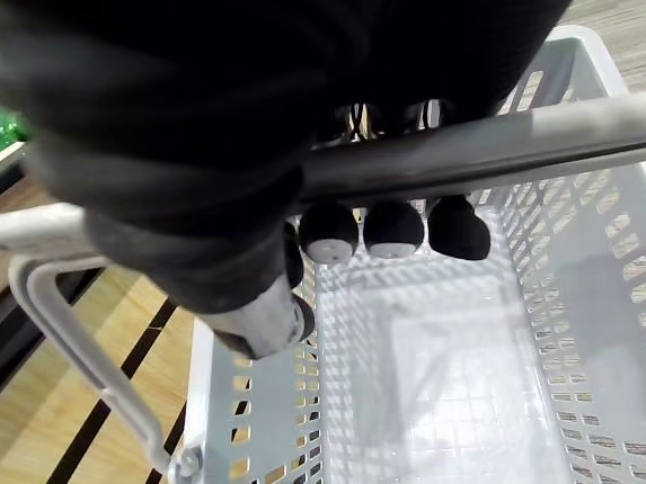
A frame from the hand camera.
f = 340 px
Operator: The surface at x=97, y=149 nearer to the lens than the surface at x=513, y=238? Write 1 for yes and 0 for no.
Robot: 1
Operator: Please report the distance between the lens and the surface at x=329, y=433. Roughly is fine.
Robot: From where the picture was taken, the surface at x=329, y=433 is about 311 mm away.
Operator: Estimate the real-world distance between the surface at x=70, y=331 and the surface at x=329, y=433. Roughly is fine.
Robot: distance from the surface at x=70, y=331 to the surface at x=329, y=433 is roughly 268 mm
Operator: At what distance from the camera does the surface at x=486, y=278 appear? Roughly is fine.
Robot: From the viewpoint of this photo, the surface at x=486, y=278 is 340 mm away.
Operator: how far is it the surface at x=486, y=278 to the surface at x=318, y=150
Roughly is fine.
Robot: The distance separating the surface at x=486, y=278 and the surface at x=318, y=150 is roughly 313 mm.
